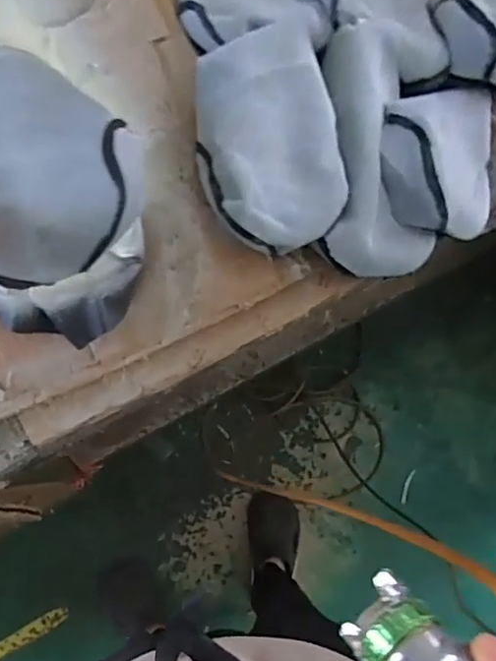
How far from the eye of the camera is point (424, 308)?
1.61m

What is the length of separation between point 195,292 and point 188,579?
892 millimetres

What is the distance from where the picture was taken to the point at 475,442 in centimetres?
154.7

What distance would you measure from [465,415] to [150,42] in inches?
47.56

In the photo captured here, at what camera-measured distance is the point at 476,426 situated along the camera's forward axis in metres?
1.55

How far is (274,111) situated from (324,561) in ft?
3.49

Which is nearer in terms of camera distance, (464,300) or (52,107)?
(52,107)

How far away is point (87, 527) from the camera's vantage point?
4.360 feet

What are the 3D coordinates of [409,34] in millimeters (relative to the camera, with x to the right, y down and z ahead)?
(196, -358, 799)

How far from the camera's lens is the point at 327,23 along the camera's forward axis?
0.79 meters

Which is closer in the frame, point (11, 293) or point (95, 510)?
point (11, 293)

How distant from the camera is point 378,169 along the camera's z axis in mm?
757

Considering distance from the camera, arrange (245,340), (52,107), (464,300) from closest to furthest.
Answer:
(52,107), (245,340), (464,300)

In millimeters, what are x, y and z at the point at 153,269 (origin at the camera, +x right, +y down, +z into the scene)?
(-119, -71, 719)

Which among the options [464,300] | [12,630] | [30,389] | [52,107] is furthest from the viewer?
[464,300]

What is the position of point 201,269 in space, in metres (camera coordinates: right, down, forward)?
(-0.060, -0.071, 0.726)

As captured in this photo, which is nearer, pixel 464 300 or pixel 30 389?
pixel 30 389

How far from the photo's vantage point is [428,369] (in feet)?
5.29

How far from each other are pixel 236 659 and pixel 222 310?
15.62 inches

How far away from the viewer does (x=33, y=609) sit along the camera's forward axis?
127.2 cm

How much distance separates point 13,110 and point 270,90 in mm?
290

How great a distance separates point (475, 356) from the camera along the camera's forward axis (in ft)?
5.16

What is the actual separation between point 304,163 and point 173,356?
27.7 cm
